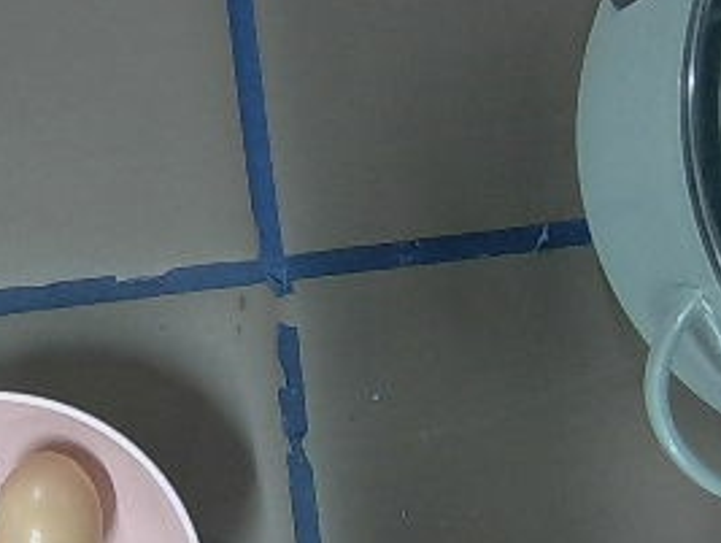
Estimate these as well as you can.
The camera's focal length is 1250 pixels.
### Depth of the spot at pixel x=120, y=214 from the viewer?
(1) 482 millimetres
(2) 229 millimetres
(3) 109 millimetres
(4) 52 millimetres
1

### Depth of the spot at pixel x=233, y=144 from the viewer?
(1) 930 millimetres
(2) 484 millimetres
2

### Depth of the spot at pixel x=392, y=214 from the viewer?
(1) 811 millimetres
(2) 489 millimetres
2

### Depth of the spot at pixel x=117, y=179 from the viewer?
(1) 482 millimetres
(2) 961 millimetres
(3) 3825 millimetres
(4) 1917 millimetres
1

### Depth of the spot at pixel x=12, y=447 from the viewer?
(1) 283 millimetres
(2) 468 millimetres
2

### Depth of the spot at pixel x=141, y=401 from the viewer?
(1) 748 millimetres
(2) 485 millimetres
2

